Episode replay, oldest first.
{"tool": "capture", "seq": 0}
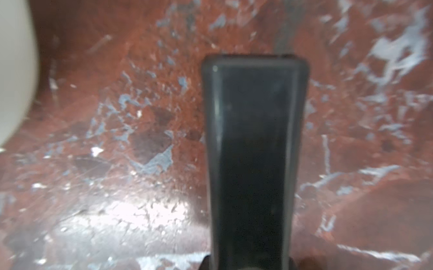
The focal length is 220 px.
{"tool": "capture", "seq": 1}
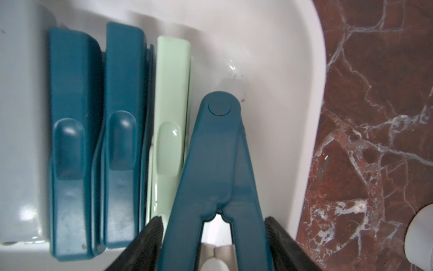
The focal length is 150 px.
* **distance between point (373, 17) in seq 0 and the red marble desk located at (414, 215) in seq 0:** 4.1 inches
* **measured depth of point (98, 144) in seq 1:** 3.9 inches
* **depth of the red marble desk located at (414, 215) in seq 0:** 4.3 inches
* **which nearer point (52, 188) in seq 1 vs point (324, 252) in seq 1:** point (52, 188) in seq 1
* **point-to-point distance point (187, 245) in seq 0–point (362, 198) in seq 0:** 3.8 inches
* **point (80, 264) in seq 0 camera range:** 4.6 inches
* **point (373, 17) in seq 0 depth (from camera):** 3.4 inches
